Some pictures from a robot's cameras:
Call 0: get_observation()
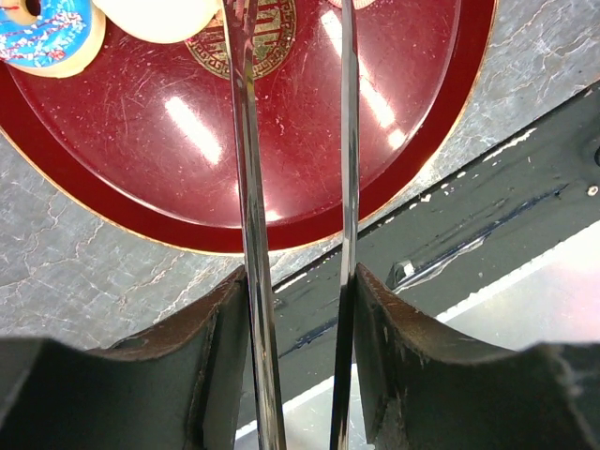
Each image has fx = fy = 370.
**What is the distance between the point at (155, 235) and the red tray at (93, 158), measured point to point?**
About 0.065m, straight-line.

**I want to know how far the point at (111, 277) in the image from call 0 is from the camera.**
Roughly 0.289m from the viewpoint.

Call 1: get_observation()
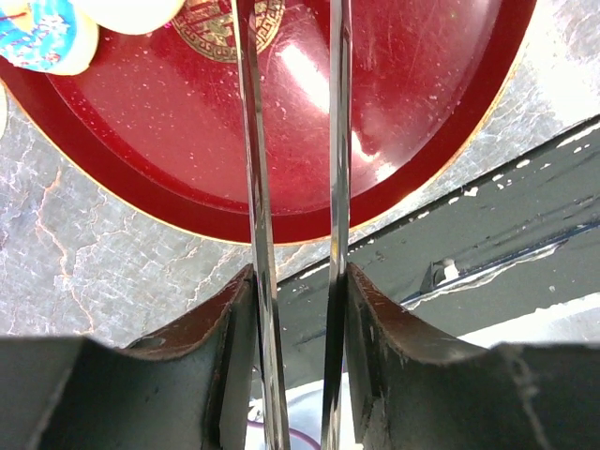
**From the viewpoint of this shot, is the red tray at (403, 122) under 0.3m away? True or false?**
true

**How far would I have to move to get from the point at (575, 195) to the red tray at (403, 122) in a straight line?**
~0.111m

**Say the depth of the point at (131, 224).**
Approximately 0.311m.

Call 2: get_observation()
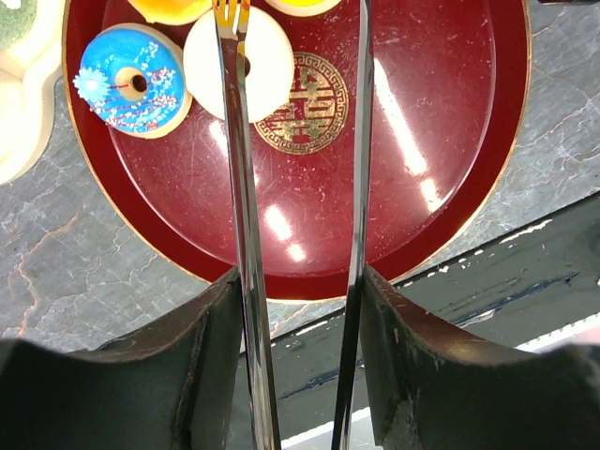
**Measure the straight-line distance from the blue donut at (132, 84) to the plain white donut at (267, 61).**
Estimated: 0.088m.

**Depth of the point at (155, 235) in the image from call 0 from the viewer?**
I'd estimate 0.252m.

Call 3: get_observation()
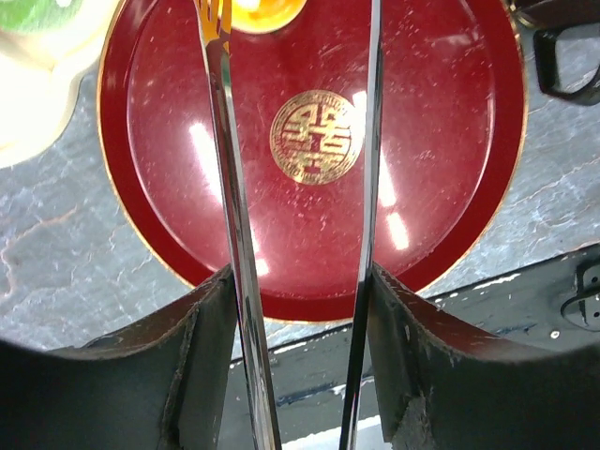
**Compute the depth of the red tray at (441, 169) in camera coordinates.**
0.295m.

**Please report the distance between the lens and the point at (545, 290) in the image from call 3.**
Around 0.344m.

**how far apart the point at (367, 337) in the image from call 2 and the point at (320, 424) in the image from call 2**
I get 0.314m.

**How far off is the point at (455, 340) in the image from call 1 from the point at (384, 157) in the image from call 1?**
They're about 0.164m apart.

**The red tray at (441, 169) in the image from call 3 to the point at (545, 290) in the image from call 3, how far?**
About 0.166m, straight-line.

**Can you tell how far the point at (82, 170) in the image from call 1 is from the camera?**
0.252m.

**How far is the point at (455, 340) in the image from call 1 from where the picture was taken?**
0.076m, roughly.

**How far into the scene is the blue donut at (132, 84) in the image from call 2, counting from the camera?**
About 0.231m from the camera.

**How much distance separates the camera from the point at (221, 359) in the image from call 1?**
Depth: 0.076m.

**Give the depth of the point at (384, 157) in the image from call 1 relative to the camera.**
It's about 0.225m away.

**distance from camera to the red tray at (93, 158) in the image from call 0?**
Estimated at 0.245m.

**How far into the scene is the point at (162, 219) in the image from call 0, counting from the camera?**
0.262m or so.

